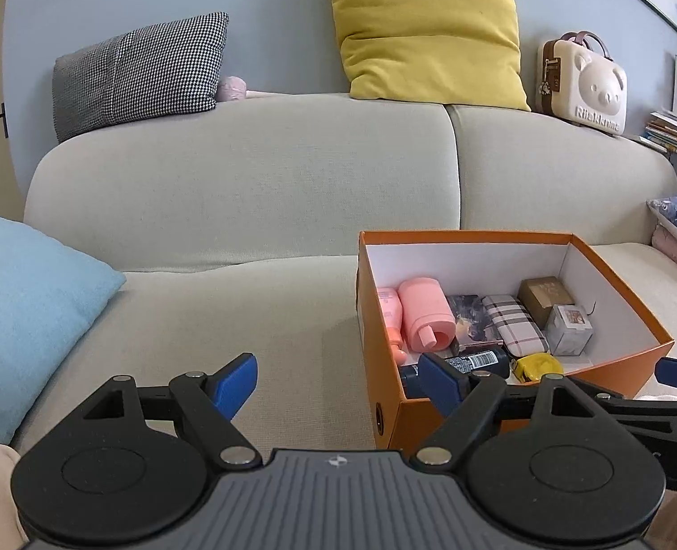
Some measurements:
[INFO] depth reading for the spot at pixel 310,277 (centimeters): 54.3
[INFO] camera-to-spot at pixel 132,384 distance (centimeters): 8.5
[INFO] estimated depth of the spot at pixel 87,486 (centimeters): 4.1
[INFO] distance camera to the spot at pixel 394,309 (centimeters): 36.1
[INFO] estimated depth of the spot at pixel 418,325 (centimeters): 33.3
[INFO] camera-to-spot at pixel 131,419 distance (centimeters): 6.4
[INFO] the spot at pixel 395,271 z-depth (centimeters): 37.0
